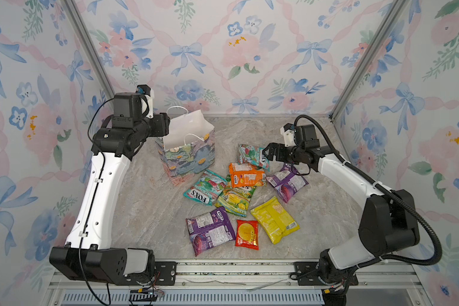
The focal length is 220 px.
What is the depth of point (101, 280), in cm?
42.2
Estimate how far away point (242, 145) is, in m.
1.07
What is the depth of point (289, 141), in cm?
112.8
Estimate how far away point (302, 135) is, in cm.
72.0
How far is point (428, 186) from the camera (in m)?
0.70
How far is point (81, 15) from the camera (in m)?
0.86
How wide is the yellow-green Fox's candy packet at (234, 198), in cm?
12.5
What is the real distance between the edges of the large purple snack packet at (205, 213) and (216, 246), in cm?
12.2
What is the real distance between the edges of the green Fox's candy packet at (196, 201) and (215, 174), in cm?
14.1
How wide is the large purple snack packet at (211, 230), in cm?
16.4
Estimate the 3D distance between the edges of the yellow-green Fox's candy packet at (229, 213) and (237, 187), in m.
0.11
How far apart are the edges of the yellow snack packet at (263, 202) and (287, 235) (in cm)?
14.2
